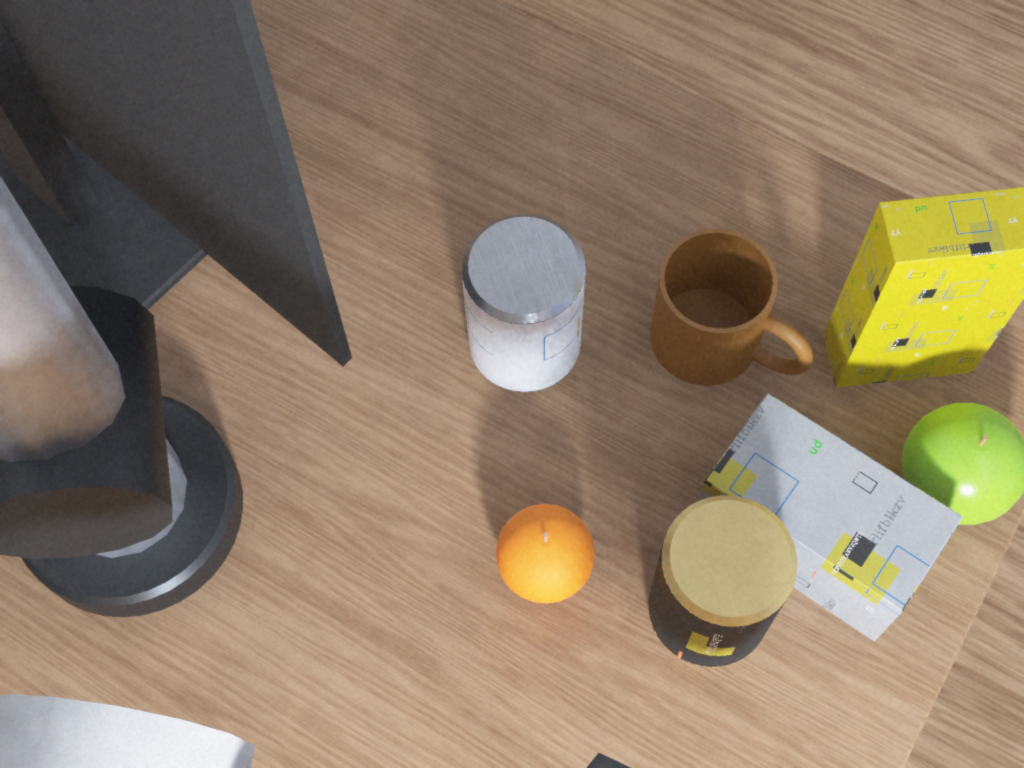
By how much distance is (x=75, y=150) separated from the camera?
3.286ft

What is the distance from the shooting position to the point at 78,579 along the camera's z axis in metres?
0.851

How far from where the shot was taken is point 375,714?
2.792ft

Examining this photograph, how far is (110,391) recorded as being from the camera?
28.23 inches

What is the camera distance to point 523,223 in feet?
2.814

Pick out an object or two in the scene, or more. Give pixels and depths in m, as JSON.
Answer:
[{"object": "box", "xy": [836, 514], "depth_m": 0.819}]

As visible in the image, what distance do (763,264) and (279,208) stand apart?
13.05 inches

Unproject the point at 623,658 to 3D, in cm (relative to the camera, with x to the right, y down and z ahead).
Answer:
(6.8, 16.7, 86.2)

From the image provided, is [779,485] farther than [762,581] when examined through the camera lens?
Yes

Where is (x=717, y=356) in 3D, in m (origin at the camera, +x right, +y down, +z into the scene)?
(0.129, -0.017, 0.891)

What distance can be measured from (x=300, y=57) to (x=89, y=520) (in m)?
0.435

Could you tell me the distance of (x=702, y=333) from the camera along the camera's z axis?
2.835 feet

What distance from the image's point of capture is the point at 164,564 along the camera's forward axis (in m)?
0.854

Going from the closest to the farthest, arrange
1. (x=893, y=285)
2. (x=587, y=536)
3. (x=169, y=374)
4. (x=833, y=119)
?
(x=893, y=285) → (x=587, y=536) → (x=169, y=374) → (x=833, y=119)

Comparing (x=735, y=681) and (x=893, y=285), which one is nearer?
(x=893, y=285)

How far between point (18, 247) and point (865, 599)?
0.502 metres

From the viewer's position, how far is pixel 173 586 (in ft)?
2.795

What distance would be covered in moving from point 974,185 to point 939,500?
110.9cm
